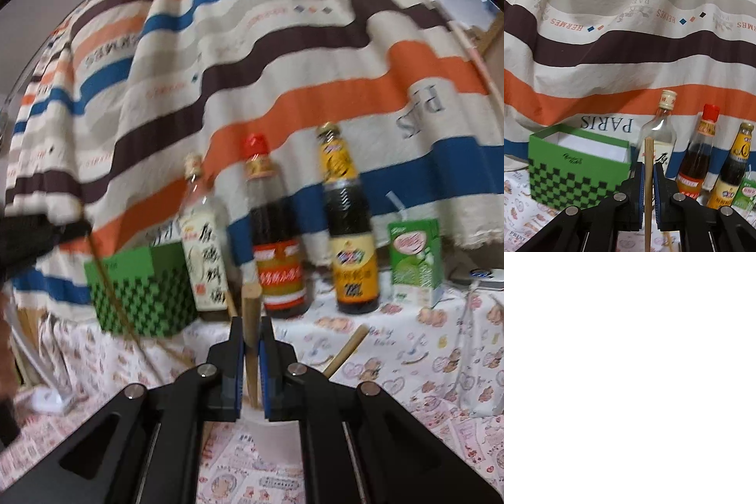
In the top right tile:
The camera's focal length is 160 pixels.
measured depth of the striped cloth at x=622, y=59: 267 millimeters
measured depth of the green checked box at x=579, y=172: 224 millimeters
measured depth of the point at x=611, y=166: 223 millimeters
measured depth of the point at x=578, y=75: 258 millimeters
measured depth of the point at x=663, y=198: 79 millimeters
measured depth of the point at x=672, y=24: 304 millimeters
